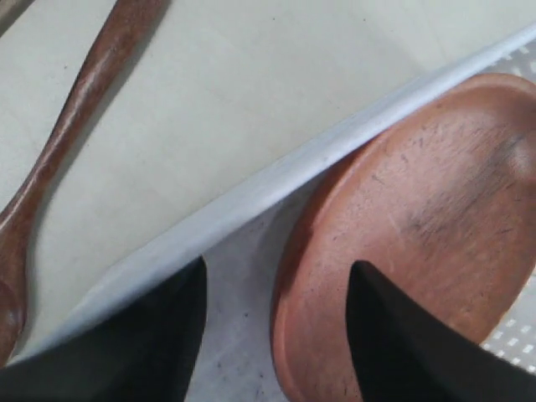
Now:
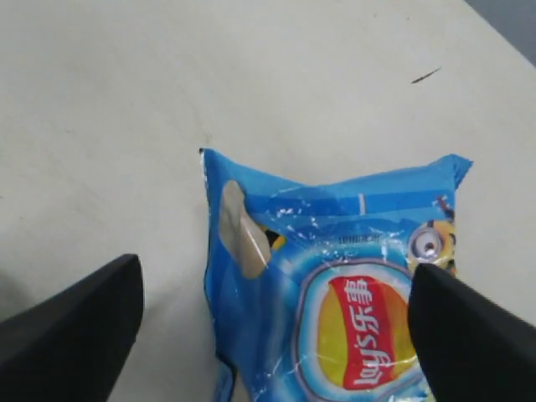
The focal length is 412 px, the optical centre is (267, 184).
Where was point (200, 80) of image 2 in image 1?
out of view
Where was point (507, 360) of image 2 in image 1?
on the gripper
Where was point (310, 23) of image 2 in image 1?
out of view
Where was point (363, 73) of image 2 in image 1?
out of view
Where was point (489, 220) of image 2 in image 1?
out of view
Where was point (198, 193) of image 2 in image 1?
out of view
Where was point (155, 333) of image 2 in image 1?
out of view
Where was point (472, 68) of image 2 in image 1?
out of view
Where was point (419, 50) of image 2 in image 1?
out of view
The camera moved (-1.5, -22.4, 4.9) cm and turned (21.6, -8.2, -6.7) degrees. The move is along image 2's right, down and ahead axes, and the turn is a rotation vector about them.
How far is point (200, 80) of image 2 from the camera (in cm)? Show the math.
Match in image 1: out of view, so can't triangulate
Estimated depth ≈ 22.4 cm
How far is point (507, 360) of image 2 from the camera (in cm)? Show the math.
Match in image 1: it moves with the camera, so can't triangulate
Estimated depth ≈ 7.6 cm
